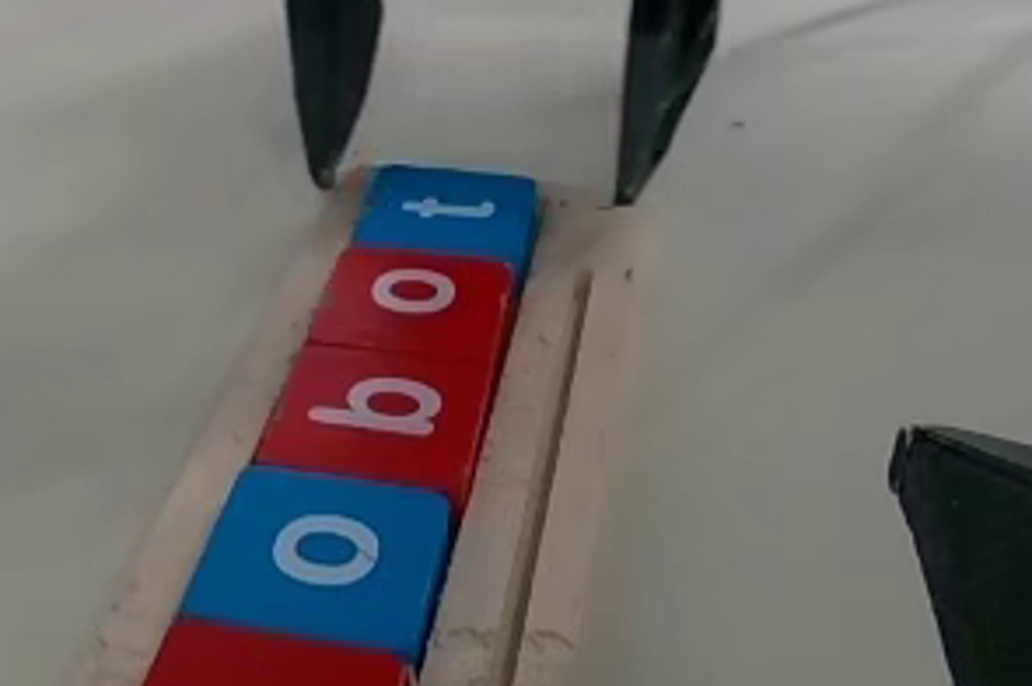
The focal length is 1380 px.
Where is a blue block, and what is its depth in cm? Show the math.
Pixel: (330, 558)
Edges: (215, 533), (438, 581)
Span in pixels = sqrt((438 - 215)**2 + (581 - 533)**2) = 228 px
True span ~ 2.9 cm
Distance = focal length * true span / span in pixels = 1380 * 2.9 / 228 = 17.6 cm
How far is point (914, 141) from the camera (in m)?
0.289
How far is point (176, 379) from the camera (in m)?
0.225
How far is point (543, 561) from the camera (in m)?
0.177
